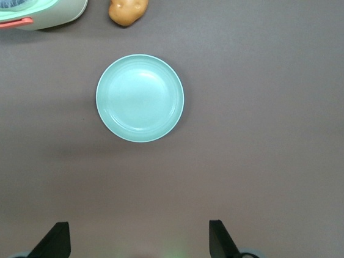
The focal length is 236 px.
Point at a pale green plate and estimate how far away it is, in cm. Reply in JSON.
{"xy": [140, 98], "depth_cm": 53.9}
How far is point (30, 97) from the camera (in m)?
0.55
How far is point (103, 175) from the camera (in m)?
0.60
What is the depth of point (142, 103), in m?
0.54
